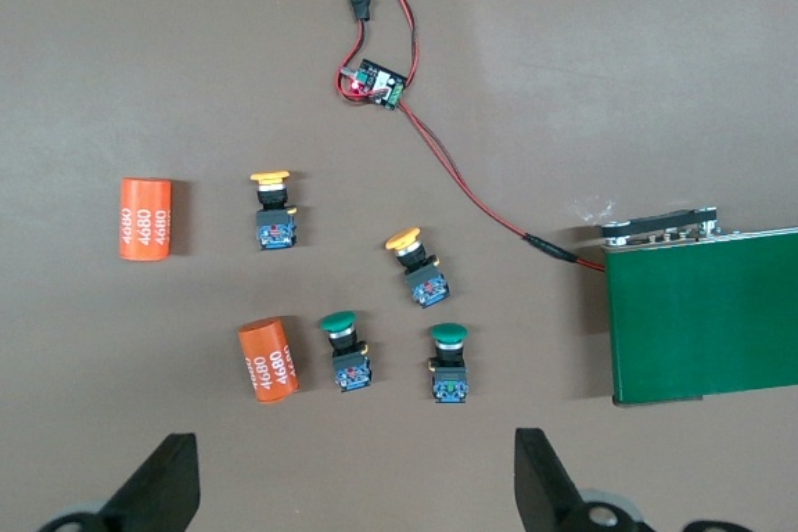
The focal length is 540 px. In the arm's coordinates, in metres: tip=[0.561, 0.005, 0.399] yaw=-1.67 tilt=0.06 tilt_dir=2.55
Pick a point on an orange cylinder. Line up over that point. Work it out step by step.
Orange cylinder: pixel (265, 344)
Where the gripper would land: (394, 248)
Error right in the image ≈ -0.133 m
Error up in the image ≈ -0.095 m
Image right, in the arm's axes = (cos(yaw), sin(yaw)) = (cos(-1.67), sin(-1.67)) = (-0.099, -0.995)
Image up, in the arm's axes = (-sin(yaw), cos(yaw)) = (0.995, -0.099)
Move = error right × image right + error up × image up = -0.133 × (-0.099, -0.995) + (-0.095) × (0.995, -0.099) = (-0.081, 0.142) m
Goal = tip + move = (0.561, 0.005) + (-0.081, 0.142) = (0.480, 0.147) m
Distance to move = √((-0.081)² + 0.142²) = 0.163 m
Lined up already (within 0.02 m)? 0.163 ≥ 0.02, so no
